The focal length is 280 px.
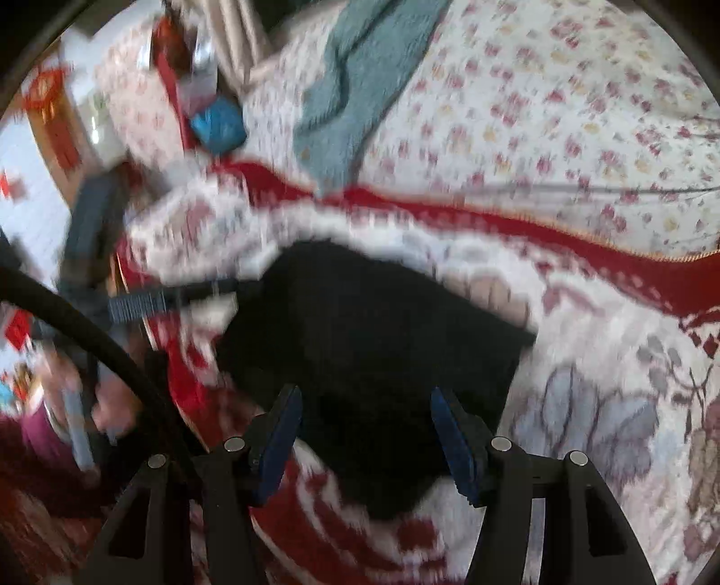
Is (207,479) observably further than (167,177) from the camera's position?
No

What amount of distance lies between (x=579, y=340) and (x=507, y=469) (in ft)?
0.714

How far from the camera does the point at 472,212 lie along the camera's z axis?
366 mm

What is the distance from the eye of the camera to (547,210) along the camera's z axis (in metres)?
0.362

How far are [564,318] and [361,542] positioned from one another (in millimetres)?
269

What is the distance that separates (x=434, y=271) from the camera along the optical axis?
0.292m

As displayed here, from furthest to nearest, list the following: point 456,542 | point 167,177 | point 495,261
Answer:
point 167,177
point 495,261
point 456,542

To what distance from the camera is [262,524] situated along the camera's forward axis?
0.589 feet

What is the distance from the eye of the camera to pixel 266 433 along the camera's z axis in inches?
3.44

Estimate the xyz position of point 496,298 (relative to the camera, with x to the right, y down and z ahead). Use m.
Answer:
(0.134, -0.018, 0.251)

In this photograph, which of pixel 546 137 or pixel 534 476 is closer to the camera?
pixel 534 476

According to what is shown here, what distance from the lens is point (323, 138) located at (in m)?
0.539

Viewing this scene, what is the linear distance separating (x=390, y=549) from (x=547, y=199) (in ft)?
1.679

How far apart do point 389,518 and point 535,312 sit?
0.224 m

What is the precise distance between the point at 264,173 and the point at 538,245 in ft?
2.235

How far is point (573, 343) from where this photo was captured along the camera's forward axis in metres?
0.202

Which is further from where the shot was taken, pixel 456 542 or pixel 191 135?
pixel 191 135

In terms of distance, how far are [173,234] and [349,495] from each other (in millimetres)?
636

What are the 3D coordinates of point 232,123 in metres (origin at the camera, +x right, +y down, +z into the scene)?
(-0.523, -0.784, 0.844)

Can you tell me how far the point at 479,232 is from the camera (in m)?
0.327

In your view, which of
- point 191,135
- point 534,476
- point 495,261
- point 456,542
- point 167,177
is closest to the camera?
point 534,476

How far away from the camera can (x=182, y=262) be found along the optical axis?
455 millimetres

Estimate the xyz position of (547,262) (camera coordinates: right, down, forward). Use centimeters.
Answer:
(22.5, -6.5, 27.6)
